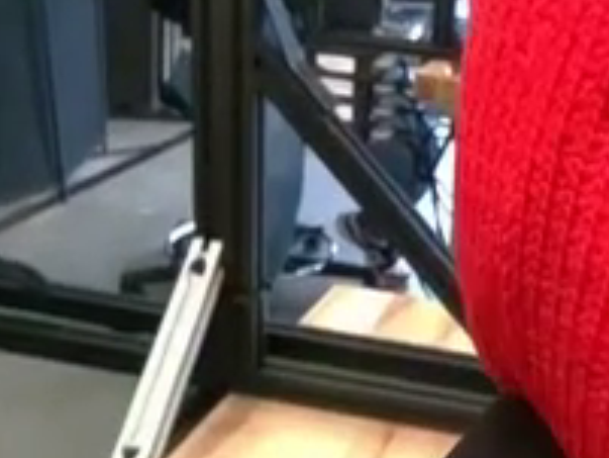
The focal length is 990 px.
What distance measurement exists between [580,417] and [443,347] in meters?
0.64

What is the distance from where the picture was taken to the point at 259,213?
637 mm

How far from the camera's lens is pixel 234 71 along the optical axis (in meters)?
0.60

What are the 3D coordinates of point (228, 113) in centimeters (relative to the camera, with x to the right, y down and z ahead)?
(-4.1, -6.9, 61.5)

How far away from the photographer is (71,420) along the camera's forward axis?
2200 mm

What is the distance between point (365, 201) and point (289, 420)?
0.15m

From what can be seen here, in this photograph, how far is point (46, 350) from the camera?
2.422 feet

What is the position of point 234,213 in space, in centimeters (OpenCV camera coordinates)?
(-3.9, -0.9, 63.6)

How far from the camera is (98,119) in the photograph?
12.017 ft

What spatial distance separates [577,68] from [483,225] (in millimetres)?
15

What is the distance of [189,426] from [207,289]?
8.6 cm

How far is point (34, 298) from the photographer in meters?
0.77

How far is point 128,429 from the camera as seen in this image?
0.61 meters

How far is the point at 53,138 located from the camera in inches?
135.78

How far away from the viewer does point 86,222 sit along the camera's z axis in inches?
128.17

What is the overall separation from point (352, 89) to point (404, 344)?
112.9 centimetres

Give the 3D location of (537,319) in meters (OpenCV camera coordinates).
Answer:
(0.019, 0.007, 0.078)
